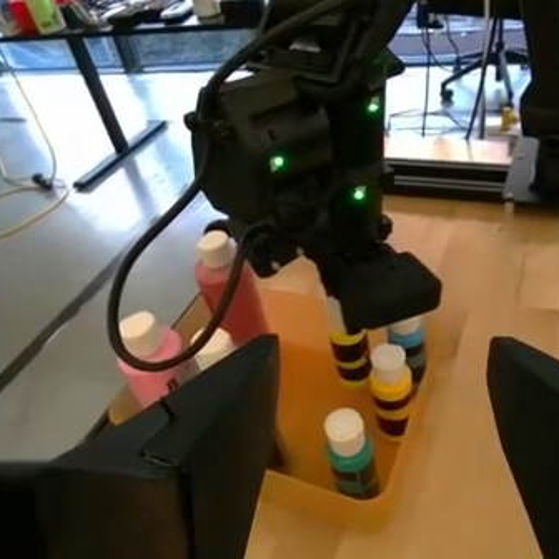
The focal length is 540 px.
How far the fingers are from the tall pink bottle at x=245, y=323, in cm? 40.9 cm
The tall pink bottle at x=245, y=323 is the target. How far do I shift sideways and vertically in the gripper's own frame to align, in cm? 9.3 cm to the left; 16.9 cm down
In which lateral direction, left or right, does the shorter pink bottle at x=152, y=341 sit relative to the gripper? Left
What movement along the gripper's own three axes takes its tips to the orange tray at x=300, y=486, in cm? 3.6 cm to the left; 24.1 cm down; 22.8 cm forward
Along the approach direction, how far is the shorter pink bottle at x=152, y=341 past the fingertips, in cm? 25.8 cm
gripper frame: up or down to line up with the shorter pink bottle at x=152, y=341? Down
